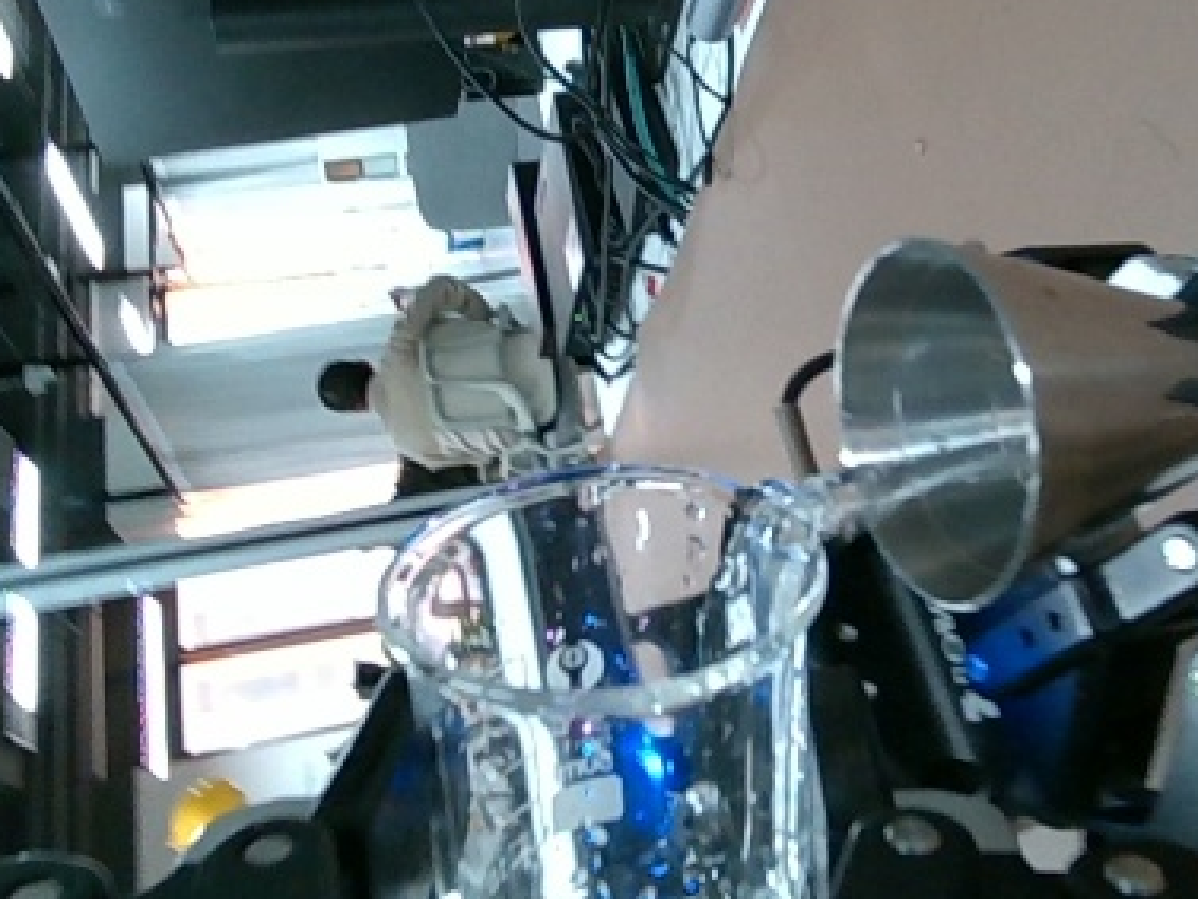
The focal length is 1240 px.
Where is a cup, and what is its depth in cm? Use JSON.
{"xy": [595, 627], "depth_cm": 16.6}
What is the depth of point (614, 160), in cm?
103.1
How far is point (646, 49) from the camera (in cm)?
98.4
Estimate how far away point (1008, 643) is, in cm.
22.3
